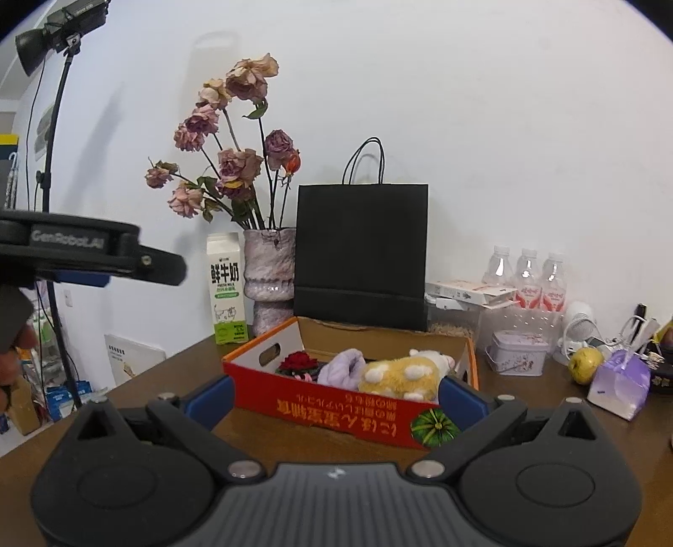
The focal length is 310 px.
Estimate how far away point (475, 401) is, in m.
0.097
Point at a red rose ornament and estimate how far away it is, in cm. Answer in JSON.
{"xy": [298, 361], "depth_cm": 50.2}
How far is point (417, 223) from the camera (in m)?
0.516
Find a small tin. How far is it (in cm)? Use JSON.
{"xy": [517, 351], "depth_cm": 49.3}
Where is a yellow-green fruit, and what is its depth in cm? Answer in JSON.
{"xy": [585, 364], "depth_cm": 41.6}
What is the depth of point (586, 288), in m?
0.536
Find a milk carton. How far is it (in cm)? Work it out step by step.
Position in the image: (226, 290)
Edges: (222, 233), (232, 343)
Apparent span = sqrt((232 - 222)^2 + (343 - 233)^2) = 110 px
True span: about 23.9 cm
Depth = focal length * true span / apparent span = 310 * 23.9 / 110 = 67.4 cm
